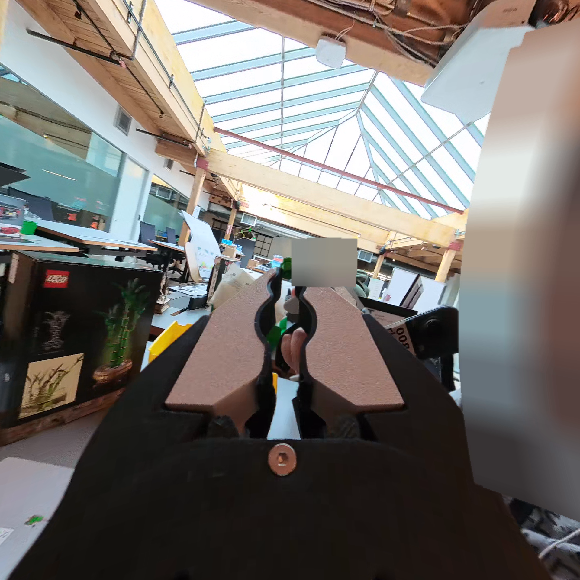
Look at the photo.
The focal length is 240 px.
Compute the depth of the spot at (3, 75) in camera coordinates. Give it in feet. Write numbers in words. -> ten feet
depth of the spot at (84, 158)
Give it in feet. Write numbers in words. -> fifteen feet
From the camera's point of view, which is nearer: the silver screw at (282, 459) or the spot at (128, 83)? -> the silver screw at (282, 459)
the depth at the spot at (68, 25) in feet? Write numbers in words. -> eleven feet
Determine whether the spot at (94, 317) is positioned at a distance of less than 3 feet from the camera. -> yes
